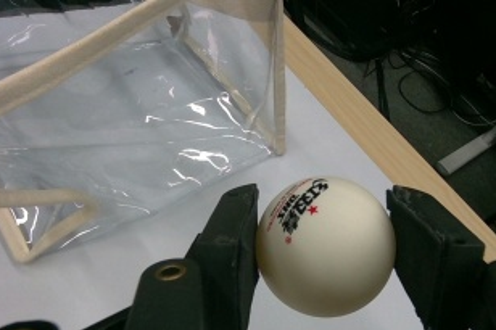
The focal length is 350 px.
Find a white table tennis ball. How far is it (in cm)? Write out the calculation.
Pixel: (326, 239)
Edges: (256, 247), (395, 247)
Size in pixels = 395 - 256 = 139 px
True size ≈ 3.6 cm
Distance from the camera = focal length × true size / size in pixels = 350 × 3.6 / 139 = 9.1 cm
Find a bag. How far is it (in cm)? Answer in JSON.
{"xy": [134, 113], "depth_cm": 35.1}
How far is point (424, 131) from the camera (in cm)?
151.2
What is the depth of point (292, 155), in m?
0.385
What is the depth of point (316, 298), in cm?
8.7
